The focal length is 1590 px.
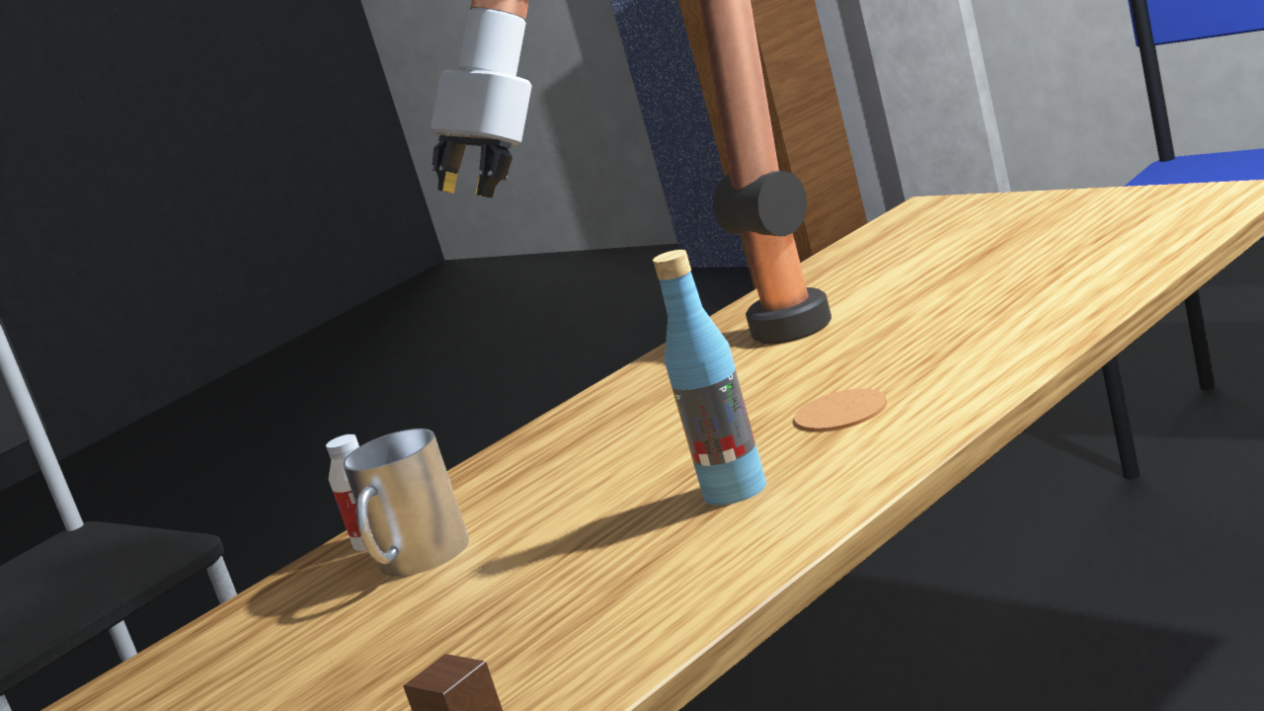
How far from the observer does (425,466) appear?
4.846 feet

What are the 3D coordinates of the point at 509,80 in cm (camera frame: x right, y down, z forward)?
(-11.9, -26.7, 154.7)

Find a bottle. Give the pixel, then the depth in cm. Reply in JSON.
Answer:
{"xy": [707, 390], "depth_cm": 141.1}

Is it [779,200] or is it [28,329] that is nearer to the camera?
[779,200]

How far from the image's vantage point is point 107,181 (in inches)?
196.47

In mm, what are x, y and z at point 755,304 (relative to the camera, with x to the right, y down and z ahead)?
(146, -60, 1882)

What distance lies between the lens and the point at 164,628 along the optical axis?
11.056 feet

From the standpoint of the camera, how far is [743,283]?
4.628 meters

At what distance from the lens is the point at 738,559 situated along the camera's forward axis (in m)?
1.333

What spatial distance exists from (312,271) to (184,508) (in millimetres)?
1641

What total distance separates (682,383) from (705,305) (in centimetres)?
311.8

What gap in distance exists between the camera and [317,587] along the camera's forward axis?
152.8 centimetres

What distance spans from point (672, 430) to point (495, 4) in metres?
0.469

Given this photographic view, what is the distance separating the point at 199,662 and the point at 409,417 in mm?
2871

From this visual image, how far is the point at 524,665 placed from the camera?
1.260m

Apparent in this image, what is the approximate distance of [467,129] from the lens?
155.9cm

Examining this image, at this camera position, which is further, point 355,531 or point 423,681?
point 355,531

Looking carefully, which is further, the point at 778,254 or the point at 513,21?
the point at 778,254
